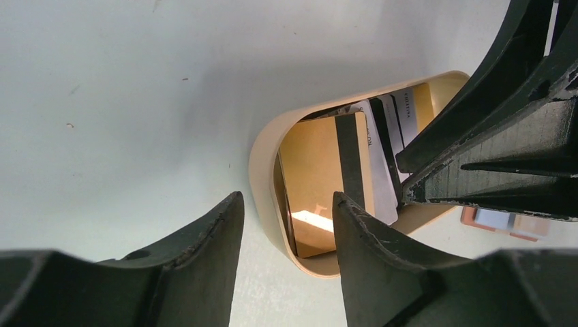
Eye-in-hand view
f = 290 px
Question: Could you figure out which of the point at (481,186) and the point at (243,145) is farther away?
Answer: The point at (243,145).

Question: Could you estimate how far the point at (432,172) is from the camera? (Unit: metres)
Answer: Approximately 0.155 m.

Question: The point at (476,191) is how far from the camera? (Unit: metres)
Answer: Approximately 0.154 m.

